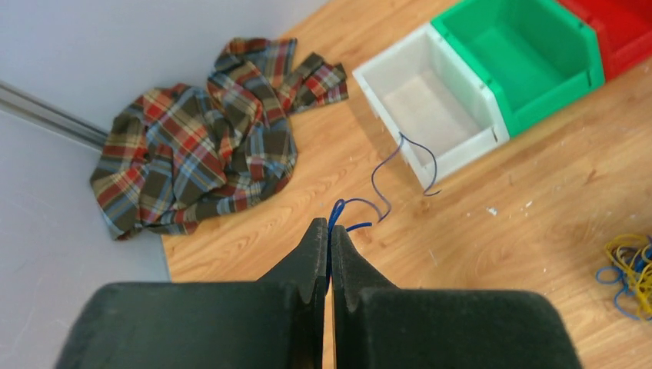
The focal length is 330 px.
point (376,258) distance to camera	0.446 m
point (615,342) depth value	0.336 m
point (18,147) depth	0.489 m
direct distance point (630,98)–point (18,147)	0.834 m
